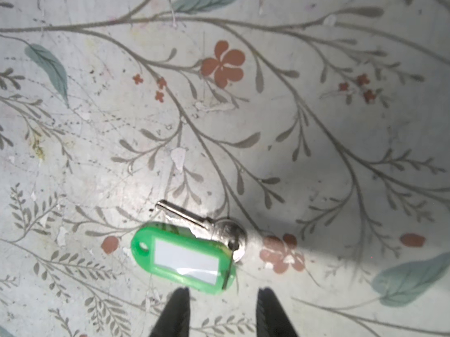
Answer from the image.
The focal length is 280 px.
1. What width must the gripper clear to close on the green key tag at <193, 261>? In m, please. Digits only.
0.023
2. What's the depth to the green key tag at <193, 261>? In m, please. Digits only.
0.123
3. What would a ruler say the green key tag at <193, 261> is, lengthwise? In m, please. Digits only.
0.048
